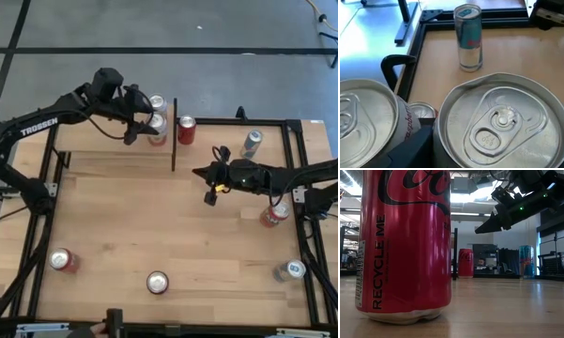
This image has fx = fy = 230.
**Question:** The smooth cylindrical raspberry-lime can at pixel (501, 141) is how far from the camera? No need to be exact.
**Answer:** 9 cm

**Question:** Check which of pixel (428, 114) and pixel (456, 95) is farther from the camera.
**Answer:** pixel (428, 114)

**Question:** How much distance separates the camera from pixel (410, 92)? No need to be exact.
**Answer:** 48 cm

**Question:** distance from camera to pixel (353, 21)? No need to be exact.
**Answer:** 259 cm

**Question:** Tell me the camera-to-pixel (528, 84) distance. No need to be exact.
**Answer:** 10 cm

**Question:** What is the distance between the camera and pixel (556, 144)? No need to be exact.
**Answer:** 8 cm

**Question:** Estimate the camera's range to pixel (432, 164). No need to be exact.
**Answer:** 9 cm

